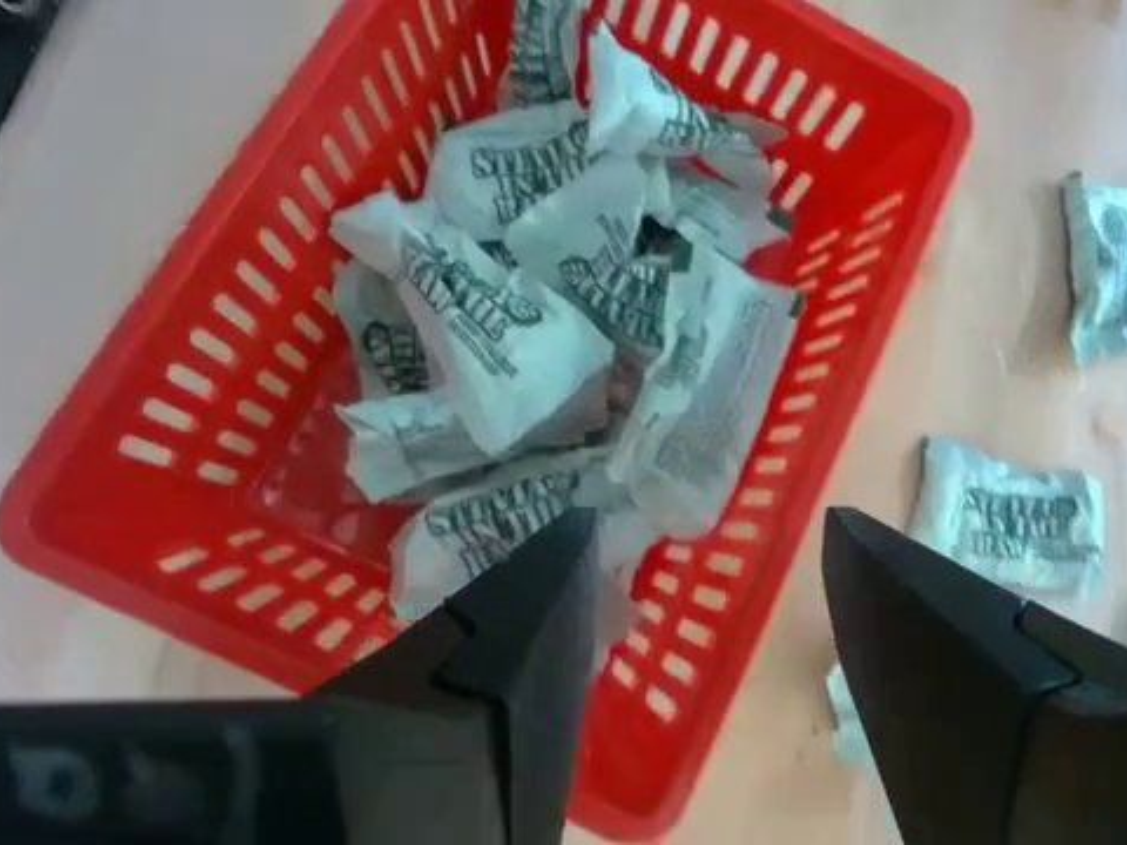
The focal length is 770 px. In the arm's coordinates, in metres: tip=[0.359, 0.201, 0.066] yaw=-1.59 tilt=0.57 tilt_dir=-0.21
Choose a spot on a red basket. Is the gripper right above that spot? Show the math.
Red basket: at (144, 447)
Going straight down, the gripper lands at: (678, 558)
Offset right in the image ≈ -0.094 m
Offset up in the image ≈ 0.017 m
Image right, in the arm's axes = (cos(yaw), sin(yaw)) = (cos(-1.59), sin(-1.59)) = (-0.019, -1.000)
Image up, in the arm's axes = (-sin(yaw), cos(yaw)) = (1.000, -0.019)
Move = offset right * image right + offset up * image up = -0.094 * (-0.019, -1.000) + 0.017 * (1.000, -0.019) = (0.019, 0.094) m
Target = tip + move = (0.359, 0.201) + (0.019, 0.094) = (0.378, 0.295) m
Distance to move = sqrt(0.019^2 + 0.094^2) = 0.096 m
Lined up (within 0.02 m)? 0.096 >= 0.02, so no
